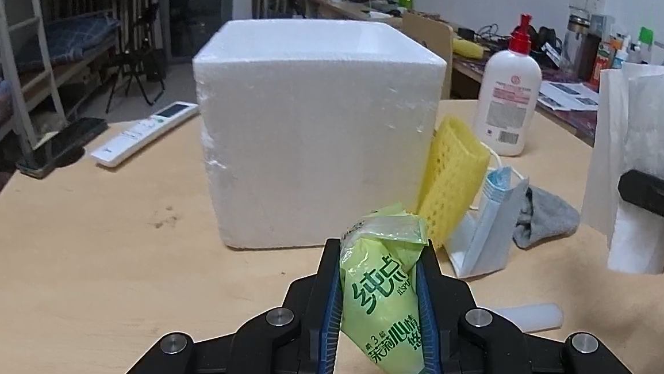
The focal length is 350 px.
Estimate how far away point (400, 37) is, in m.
0.32
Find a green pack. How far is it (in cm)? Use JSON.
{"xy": [395, 299], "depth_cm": 9.6}
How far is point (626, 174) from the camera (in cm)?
16.4
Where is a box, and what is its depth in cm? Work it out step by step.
Pixel: (318, 126)
Edge pixels: (200, 137), (433, 127)
Apparent span = sqrt((433 - 200)**2 + (137 - 127)**2) = 233 px
True span ~ 16.6 cm
Distance from the camera = focal length * true span / apparent span = 350 * 16.6 / 233 = 24.9 cm
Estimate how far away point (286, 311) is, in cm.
8.0
